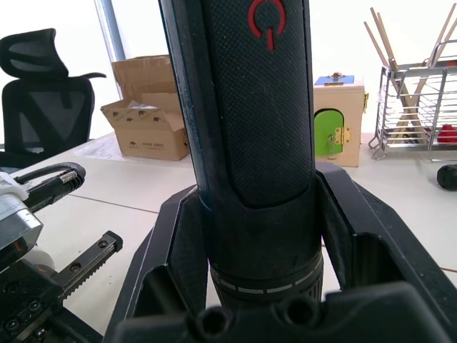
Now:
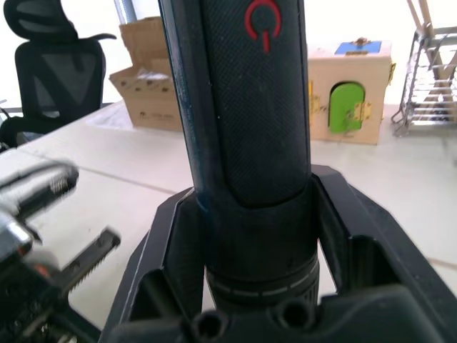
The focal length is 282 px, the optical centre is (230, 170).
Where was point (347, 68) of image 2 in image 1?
[326, 96]
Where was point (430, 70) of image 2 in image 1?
[398, 99]
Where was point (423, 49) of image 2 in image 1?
[391, 81]
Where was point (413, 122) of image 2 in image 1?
[388, 145]
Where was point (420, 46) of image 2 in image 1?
[388, 79]
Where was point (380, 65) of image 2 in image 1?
[355, 93]
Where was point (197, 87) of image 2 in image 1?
on the gripper
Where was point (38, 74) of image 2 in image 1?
[25, 111]
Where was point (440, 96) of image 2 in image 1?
[410, 121]
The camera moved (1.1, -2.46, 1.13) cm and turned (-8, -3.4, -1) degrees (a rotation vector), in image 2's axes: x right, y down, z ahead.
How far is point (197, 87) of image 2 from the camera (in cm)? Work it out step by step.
Same point in image 1: it moves with the camera, so can't triangulate
Estimated depth ≈ 6.7 cm
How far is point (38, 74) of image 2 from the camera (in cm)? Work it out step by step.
Same point in image 1: (25, 111)
Lens distortion: too large to triangulate
Estimated depth ≈ 105.5 cm
